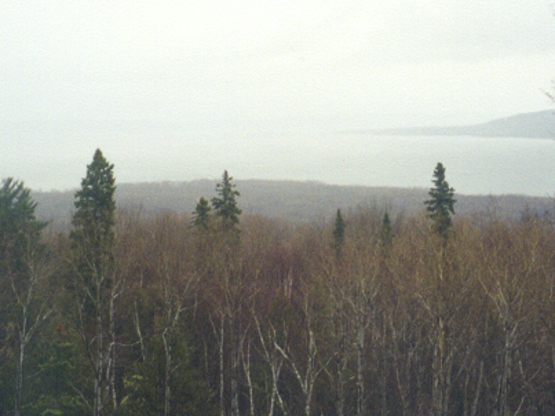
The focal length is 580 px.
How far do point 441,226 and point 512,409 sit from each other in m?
11.5

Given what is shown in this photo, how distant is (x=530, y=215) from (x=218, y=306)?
21725 millimetres

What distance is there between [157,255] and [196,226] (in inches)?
297

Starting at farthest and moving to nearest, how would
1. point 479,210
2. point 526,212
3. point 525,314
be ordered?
point 479,210 → point 526,212 → point 525,314

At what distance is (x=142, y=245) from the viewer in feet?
111

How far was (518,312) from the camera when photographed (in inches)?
888

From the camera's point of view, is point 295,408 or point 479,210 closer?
point 295,408

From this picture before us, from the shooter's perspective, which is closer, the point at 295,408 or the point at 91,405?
the point at 91,405

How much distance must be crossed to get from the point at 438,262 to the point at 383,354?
7.13 m

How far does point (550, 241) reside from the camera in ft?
101

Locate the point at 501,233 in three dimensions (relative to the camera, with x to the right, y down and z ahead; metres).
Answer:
(15.93, 1.79, 40.89)

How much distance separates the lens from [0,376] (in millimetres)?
24658

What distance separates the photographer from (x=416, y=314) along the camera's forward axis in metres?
26.1

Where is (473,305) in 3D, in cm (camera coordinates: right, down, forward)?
(889, 440, 2631)

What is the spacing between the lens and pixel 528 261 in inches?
926

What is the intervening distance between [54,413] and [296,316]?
12.9 metres

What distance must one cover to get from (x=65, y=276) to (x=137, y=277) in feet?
15.9

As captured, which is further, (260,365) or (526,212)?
(526,212)

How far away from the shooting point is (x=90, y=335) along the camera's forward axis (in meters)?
27.1

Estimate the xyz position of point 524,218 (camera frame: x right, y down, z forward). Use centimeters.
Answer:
(1618, 66, 3778)

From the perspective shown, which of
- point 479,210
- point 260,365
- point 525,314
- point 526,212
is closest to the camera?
point 525,314

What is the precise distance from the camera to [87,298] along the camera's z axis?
2522cm

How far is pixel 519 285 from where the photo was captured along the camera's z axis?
23.4 m
